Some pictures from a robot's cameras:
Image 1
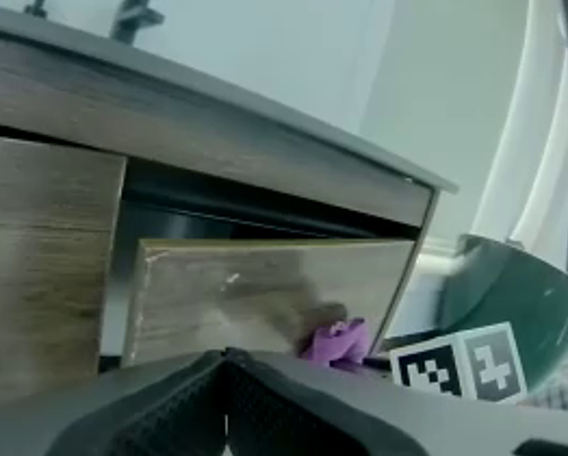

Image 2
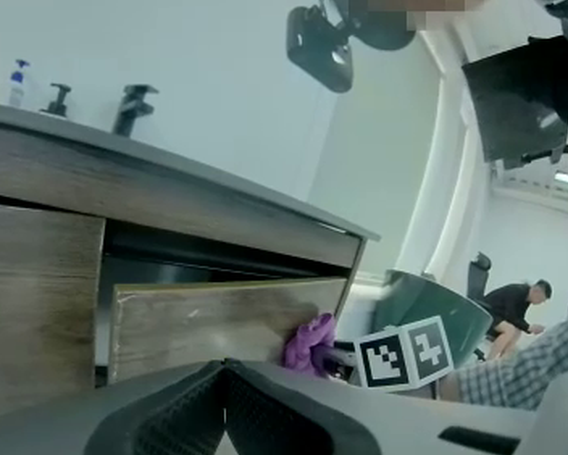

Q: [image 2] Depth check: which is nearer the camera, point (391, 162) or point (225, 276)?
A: point (225, 276)
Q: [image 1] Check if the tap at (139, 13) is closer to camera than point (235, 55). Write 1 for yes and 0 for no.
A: 1
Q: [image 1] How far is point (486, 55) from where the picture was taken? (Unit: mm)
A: 1435 millimeters
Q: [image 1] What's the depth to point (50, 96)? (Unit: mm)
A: 153 millimeters
